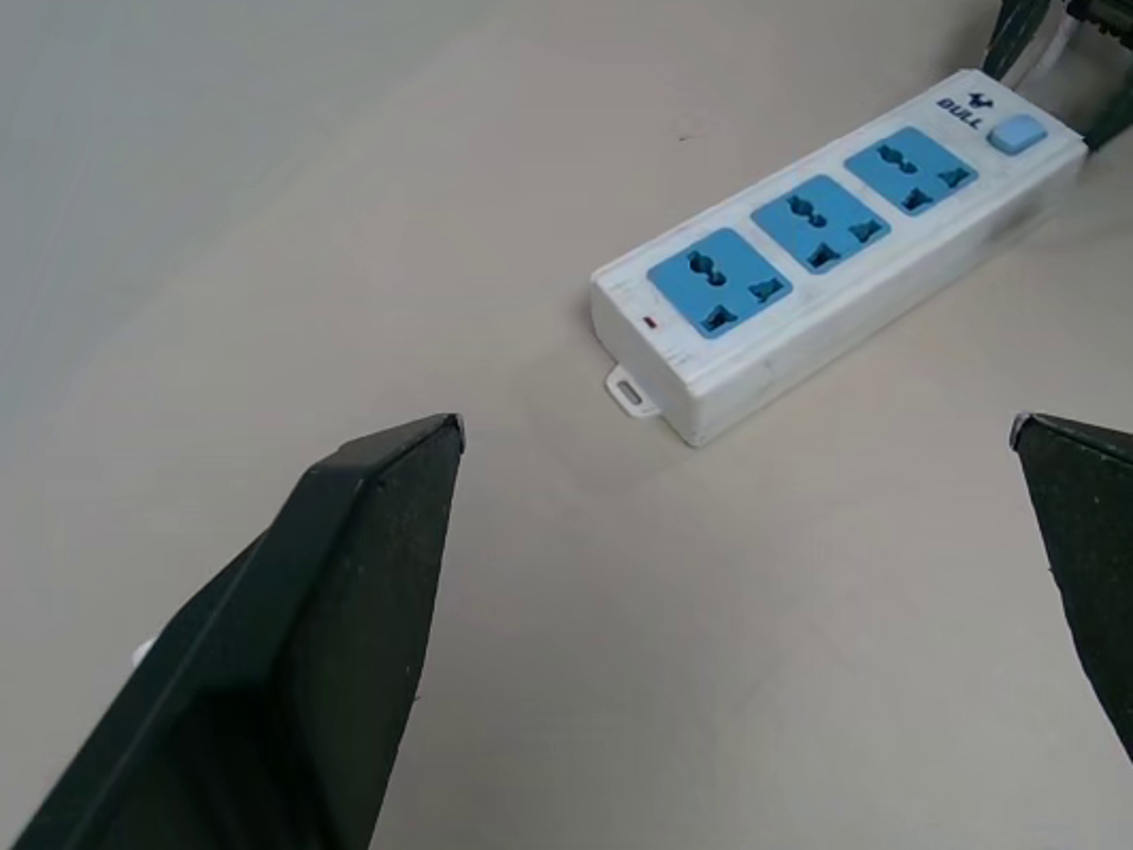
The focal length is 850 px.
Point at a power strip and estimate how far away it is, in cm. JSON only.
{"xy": [772, 282], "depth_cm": 24.8}
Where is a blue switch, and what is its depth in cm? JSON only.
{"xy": [1019, 133], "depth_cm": 27.7}
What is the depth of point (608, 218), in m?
0.305
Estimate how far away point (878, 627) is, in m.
0.221
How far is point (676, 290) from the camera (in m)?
0.247
